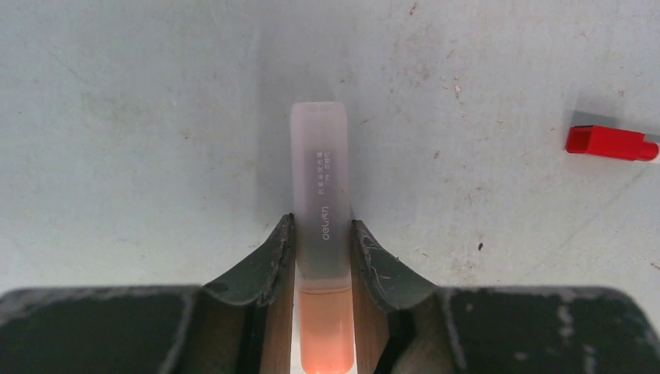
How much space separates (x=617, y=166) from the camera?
6.06 inches

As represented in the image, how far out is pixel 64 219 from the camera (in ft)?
0.490

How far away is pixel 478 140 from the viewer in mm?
150

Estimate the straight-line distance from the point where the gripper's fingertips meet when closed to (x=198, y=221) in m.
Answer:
0.059

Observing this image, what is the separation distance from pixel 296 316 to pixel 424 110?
112 mm

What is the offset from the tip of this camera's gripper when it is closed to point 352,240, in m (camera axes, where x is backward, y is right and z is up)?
(0.011, 0.010, -0.004)

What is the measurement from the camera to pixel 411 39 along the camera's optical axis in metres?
0.143

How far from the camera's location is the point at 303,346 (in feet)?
0.492

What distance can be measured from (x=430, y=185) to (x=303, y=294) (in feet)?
0.246

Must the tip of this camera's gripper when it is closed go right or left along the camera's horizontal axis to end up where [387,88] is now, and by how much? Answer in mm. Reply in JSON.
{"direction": "right", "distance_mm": 26}

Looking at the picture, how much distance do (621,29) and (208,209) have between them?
19.9 centimetres

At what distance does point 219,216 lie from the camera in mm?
151

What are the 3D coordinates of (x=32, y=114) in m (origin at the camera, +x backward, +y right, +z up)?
(-0.142, -0.129, 0.032)

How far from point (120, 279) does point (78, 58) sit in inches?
3.88

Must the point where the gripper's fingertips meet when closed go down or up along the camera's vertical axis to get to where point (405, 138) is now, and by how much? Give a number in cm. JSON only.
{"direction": "up", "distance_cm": 4.0}

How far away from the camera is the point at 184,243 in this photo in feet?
0.501

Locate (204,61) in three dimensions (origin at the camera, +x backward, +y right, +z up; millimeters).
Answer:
(-142, -54, 54)

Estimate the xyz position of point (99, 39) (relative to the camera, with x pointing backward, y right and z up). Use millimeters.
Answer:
(-139, -98, 63)

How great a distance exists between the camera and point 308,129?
138 millimetres

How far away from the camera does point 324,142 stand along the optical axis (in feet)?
0.456

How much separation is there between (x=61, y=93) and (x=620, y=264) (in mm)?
268

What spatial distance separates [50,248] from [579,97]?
0.249m
